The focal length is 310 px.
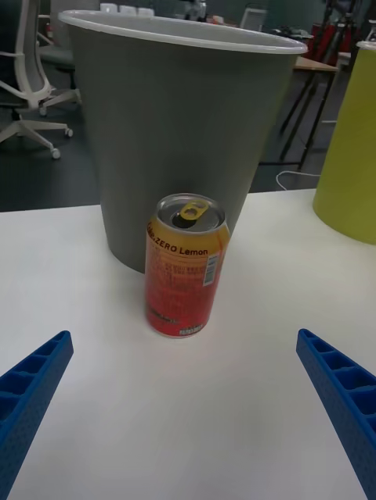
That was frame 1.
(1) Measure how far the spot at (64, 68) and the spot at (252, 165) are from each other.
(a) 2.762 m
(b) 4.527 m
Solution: (a)
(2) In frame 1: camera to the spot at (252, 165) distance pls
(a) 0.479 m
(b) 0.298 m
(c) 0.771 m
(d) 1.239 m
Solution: (b)
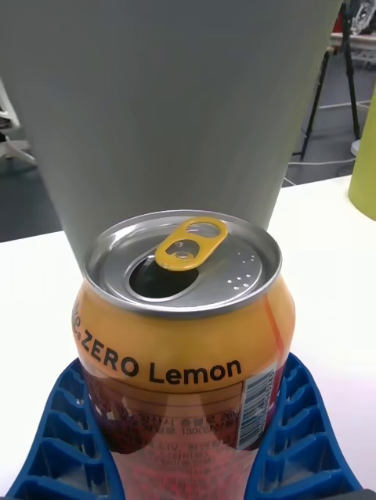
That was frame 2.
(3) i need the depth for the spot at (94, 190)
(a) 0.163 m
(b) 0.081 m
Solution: (a)
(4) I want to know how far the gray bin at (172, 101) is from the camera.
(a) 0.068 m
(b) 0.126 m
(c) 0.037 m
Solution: (b)
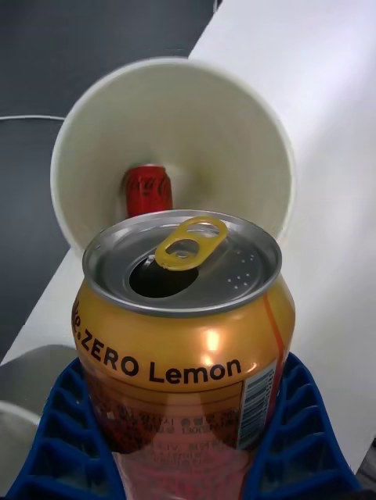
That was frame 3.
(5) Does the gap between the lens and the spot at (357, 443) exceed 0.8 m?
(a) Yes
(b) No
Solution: (b)
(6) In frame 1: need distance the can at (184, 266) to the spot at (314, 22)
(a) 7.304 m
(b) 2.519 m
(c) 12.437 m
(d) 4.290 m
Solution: (d)
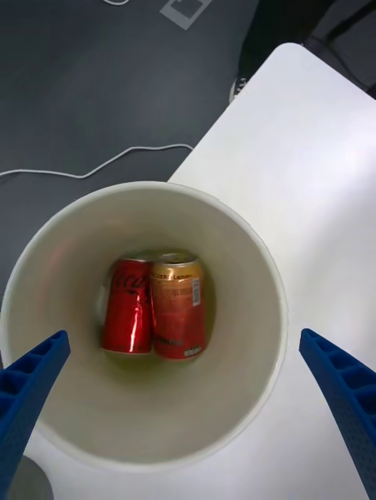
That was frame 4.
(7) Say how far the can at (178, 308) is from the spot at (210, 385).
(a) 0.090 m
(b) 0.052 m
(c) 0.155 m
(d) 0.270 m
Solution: (a)
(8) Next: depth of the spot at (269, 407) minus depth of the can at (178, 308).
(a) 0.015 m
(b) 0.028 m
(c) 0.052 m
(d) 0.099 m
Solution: (d)
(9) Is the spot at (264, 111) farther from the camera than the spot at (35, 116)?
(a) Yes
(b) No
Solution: (b)
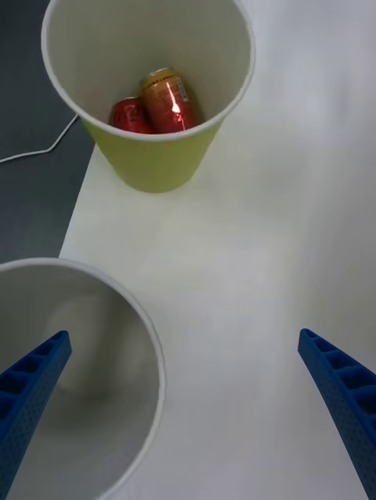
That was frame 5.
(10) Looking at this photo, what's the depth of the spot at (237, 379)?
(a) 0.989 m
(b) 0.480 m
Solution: (b)
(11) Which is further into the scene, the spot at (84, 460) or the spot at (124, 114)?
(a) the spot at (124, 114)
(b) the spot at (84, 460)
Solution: (a)
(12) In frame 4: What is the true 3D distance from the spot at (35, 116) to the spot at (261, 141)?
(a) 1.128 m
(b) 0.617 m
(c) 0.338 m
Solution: (a)
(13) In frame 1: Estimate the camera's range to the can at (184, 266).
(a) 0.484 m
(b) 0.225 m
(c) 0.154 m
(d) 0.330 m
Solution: (b)
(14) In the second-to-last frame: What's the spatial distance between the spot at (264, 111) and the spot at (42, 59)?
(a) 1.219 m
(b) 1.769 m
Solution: (a)
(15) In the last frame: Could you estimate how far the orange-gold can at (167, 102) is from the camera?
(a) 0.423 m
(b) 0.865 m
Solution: (a)
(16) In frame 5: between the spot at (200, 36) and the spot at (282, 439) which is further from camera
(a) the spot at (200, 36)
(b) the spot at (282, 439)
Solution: (b)
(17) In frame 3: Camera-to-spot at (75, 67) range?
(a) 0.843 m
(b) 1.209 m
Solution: (b)
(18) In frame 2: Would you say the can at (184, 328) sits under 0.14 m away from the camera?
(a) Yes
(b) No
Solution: (a)
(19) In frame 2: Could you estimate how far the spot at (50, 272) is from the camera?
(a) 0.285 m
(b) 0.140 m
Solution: (a)
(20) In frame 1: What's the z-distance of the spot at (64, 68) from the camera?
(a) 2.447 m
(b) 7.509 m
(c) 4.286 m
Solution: (a)
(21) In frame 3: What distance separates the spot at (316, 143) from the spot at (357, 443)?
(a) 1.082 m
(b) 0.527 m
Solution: (b)
